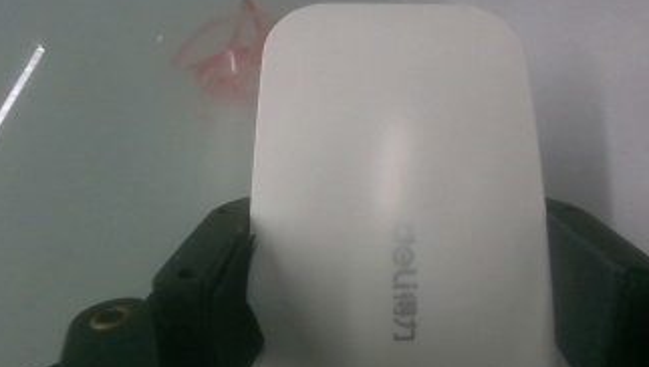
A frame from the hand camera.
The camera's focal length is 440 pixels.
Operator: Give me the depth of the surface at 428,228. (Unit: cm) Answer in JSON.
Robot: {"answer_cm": 7.5}
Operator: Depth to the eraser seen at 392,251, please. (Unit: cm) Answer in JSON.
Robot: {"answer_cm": 7.4}
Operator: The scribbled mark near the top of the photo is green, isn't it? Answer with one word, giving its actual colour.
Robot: Red
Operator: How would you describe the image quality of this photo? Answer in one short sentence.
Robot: The photo is soft and hazy, with low contrast and some glare.
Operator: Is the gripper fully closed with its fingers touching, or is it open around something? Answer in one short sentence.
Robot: The gripper's fingers are apart, open around a white object with rounded corners.
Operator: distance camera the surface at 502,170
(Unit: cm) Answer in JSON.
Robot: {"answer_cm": 7.9}
